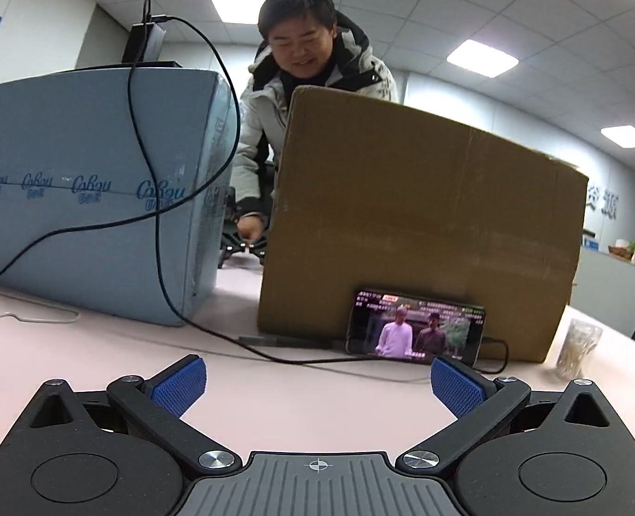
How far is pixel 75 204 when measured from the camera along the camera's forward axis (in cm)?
32.1

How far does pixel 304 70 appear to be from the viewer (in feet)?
2.422

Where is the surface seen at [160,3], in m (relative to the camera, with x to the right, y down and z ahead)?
(-1.552, -2.549, 2.504)

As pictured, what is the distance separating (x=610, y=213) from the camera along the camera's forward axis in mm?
3964

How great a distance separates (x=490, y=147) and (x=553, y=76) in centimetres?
355.9

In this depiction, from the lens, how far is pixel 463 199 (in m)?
0.376

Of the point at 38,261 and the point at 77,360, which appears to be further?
the point at 38,261

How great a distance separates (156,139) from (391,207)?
10.32 inches

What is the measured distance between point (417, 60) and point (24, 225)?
4031 millimetres

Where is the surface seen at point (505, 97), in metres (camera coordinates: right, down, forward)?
(2.359, -2.050, 3.602)

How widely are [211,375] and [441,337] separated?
25.8cm

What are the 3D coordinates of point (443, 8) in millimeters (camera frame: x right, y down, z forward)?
(1016, -2058, 2176)

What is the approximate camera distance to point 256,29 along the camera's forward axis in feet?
10.424

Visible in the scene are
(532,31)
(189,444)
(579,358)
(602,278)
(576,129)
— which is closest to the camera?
(189,444)

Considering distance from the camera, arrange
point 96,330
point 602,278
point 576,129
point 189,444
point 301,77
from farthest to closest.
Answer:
point 576,129 > point 602,278 > point 301,77 > point 96,330 > point 189,444

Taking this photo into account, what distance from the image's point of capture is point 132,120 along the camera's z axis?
12.21 inches

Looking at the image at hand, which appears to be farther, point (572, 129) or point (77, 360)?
point (572, 129)

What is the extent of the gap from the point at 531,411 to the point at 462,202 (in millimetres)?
337

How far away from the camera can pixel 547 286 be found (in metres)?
0.396

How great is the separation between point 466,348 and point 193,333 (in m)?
0.318

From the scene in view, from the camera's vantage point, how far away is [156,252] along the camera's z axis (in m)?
0.317

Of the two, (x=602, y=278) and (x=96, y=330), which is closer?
(x=96, y=330)

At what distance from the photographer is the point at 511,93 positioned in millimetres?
3414
